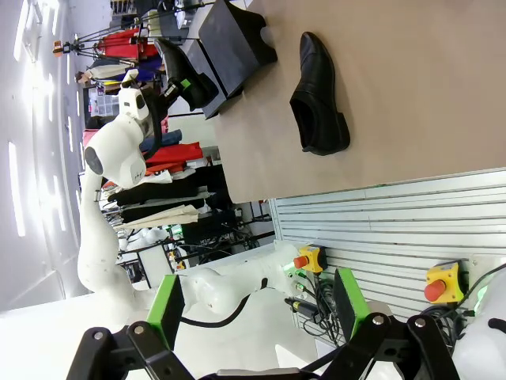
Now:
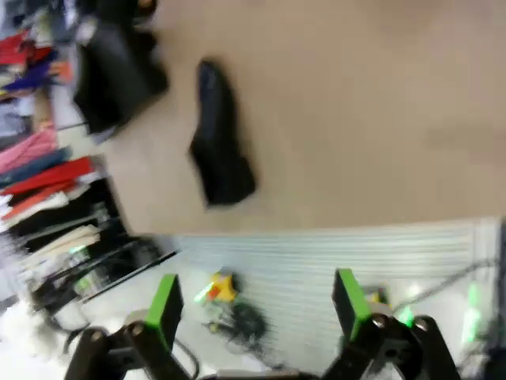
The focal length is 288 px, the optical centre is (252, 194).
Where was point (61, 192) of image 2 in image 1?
[166, 171]
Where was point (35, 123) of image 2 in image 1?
hidden
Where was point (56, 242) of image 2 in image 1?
[154, 215]
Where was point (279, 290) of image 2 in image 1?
[365, 264]
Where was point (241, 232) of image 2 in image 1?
[334, 188]
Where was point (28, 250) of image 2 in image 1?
[126, 220]
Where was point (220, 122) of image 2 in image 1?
[319, 79]
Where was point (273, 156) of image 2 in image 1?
[366, 110]
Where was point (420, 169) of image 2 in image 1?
[488, 110]
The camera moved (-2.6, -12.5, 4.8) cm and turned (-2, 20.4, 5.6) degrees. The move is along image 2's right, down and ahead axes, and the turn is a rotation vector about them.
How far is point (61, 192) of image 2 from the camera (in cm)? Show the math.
Same point in image 1: (166, 171)
Lens distortion: too large to triangulate
Depth ≈ 169.6 cm
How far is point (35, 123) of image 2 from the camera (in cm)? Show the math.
Same point in image 1: hidden, so can't triangulate
Depth ≈ 428.2 cm
